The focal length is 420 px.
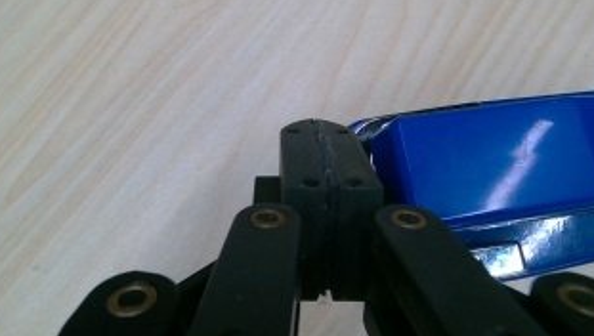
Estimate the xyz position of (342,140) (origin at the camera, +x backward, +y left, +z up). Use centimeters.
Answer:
(-10.6, -1.2, 0.7)

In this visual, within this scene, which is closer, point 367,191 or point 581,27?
point 367,191

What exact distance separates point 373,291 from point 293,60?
9.8 cm

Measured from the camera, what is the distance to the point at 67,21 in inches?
6.23

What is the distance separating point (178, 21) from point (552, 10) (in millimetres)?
144

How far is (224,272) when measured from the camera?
0.207 feet

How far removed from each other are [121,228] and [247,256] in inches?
3.57

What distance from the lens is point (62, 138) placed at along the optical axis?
148mm

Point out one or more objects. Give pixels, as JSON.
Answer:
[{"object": "stapler", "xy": [541, 157]}]

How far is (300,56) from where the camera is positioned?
0.509 feet

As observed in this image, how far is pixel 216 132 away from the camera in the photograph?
0.487 ft

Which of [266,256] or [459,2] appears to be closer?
[266,256]

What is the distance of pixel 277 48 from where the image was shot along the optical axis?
0.511ft

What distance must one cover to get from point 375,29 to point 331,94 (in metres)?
0.032

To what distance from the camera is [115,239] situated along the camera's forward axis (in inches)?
5.51

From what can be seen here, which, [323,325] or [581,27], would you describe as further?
[581,27]

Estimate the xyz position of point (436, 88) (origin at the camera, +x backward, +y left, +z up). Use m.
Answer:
(-0.152, -0.051, 0.029)

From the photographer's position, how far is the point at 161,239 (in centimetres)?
14.0
